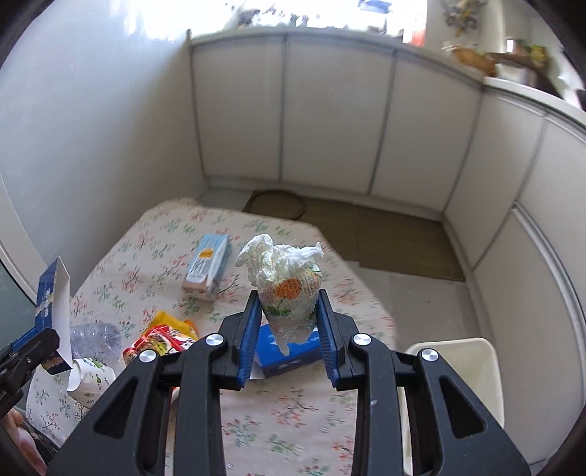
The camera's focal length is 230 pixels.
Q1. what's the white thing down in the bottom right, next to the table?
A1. an open white bin

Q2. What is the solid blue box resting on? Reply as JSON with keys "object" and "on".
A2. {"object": "blue box", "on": "floral tablecloth"}

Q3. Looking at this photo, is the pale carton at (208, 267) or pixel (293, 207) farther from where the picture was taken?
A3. pixel (293, 207)

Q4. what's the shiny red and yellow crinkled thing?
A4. It's a crumpled wrapper or packet.

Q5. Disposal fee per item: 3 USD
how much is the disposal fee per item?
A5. 3 USD

